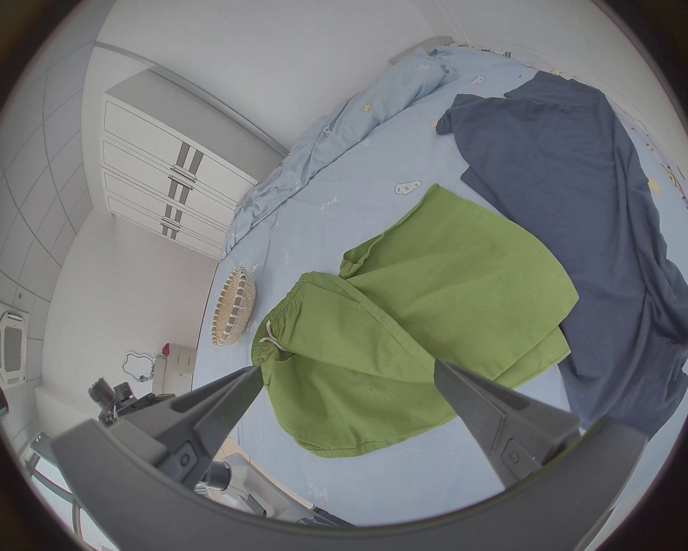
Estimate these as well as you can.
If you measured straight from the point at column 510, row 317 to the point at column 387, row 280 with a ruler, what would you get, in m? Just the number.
0.155
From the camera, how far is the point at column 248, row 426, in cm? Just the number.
37.8
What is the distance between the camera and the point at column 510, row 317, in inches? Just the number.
5.6
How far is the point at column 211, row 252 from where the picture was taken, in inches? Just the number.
81.6
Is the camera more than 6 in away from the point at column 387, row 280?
Yes
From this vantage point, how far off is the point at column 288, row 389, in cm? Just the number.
26.8
